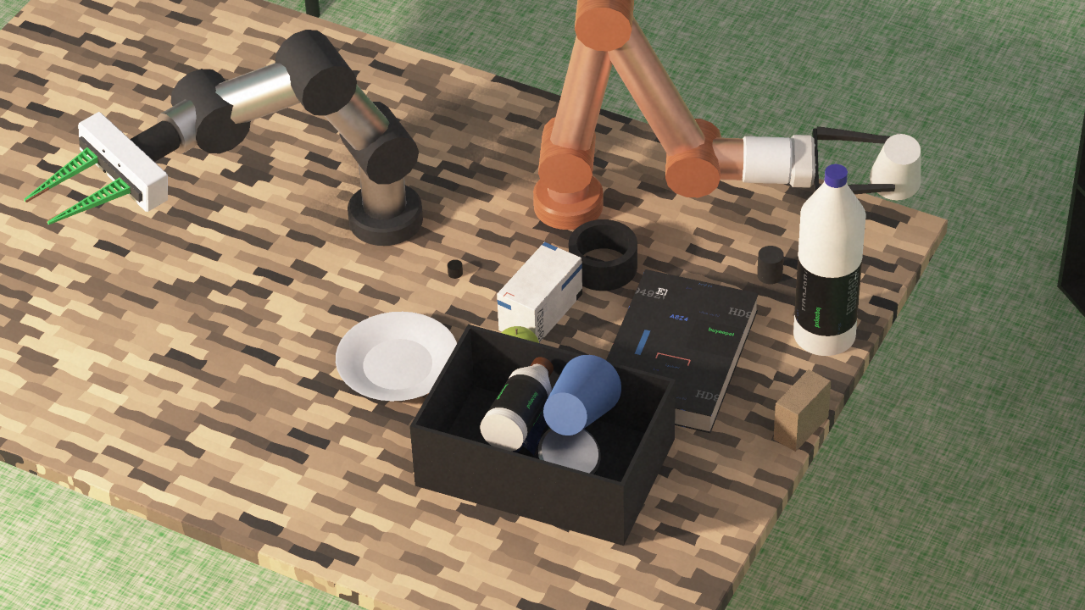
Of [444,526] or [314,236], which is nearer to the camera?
[444,526]

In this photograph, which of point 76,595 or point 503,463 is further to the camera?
point 76,595

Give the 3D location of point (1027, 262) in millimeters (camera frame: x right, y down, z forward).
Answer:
(880, -78, 4919)

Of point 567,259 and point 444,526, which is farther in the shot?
point 567,259

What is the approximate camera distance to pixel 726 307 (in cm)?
382.9

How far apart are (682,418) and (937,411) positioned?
3.533ft

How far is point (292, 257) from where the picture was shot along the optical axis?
3.971m

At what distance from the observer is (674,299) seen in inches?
151.28

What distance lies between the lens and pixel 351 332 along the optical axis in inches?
150.88

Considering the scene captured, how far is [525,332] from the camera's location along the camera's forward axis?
148.55 inches

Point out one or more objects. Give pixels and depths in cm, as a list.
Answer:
- book (687, 340): 378.6 cm
- cap (454, 268): 392.1 cm

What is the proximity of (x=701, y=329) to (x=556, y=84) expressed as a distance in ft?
5.185

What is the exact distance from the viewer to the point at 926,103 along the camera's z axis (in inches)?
205.90

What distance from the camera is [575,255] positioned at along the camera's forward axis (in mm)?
3853

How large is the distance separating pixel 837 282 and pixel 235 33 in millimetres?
1167

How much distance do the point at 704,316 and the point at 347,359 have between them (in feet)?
1.658

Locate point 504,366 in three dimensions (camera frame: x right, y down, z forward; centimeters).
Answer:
(-5.2, 8.4, 372.3)

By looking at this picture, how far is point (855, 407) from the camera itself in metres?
4.681
